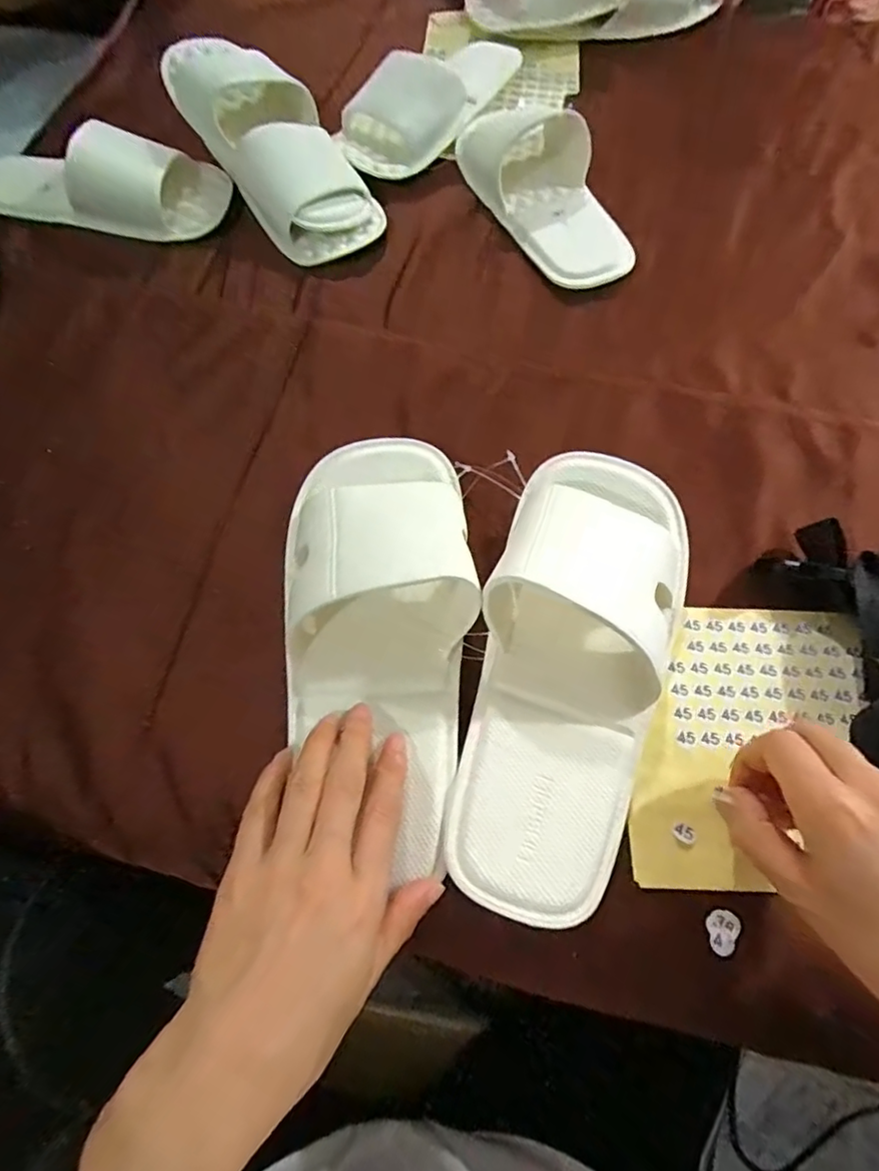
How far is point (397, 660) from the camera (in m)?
0.308
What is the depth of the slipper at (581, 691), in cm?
31.4
